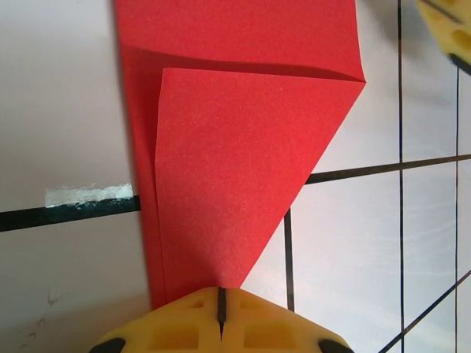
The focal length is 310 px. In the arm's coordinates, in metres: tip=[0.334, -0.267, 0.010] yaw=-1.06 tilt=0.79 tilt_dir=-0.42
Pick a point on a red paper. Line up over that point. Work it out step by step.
Red paper: at (231, 137)
Spot straight below the gripper: (213, 300)
Error right in the picture ≈ 0.003 m
Error up in the picture ≈ 0.050 m
Picture right, in the arm's axes = (cos(yaw), sin(yaw)) = (cos(-1.06), sin(-1.06)) = (0.489, -0.872)
Picture up, in the arm's axes = (-sin(yaw), cos(yaw)) = (0.872, 0.489)
Move = error right · picture right + error up · picture up = 0.003 · (0.489, -0.872) + 0.050 · (0.872, 0.489) = (0.045, 0.022) m
New position = tip + move = (0.334, -0.267) + (0.045, 0.022) = (0.379, -0.245) m
Distance to move = √(0.045² + 0.022²) = 0.050 m
Lined up before moving (within 0.02 m)? 0.050 ≥ 0.02, so no
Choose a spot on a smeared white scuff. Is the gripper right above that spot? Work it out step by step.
Smeared white scuff: at (65, 196)
Spot straight below the gripper: (213, 300)
Error right in the picture ≈ -0.043 m
Error up in the picture ≈ 0.033 m
Picture right, in the arm's axes = (cos(yaw), sin(yaw)) = (cos(-1.06), sin(-1.06)) = (0.489, -0.872)
Picture up, in the arm's axes = (-sin(yaw), cos(yaw)) = (0.872, 0.489)
Move = error right · picture right + error up · picture up = -0.043 · (0.489, -0.872) + 0.033 · (0.872, 0.489) = (0.008, 0.054) m
New position = tip + move = (0.334, -0.267) + (0.008, 0.054) = (0.342, -0.213) m
Distance to move = √(0.008² + 0.054²) = 0.055 m
Lined up (within 0.02 m)? 0.055 ≥ 0.02, so no
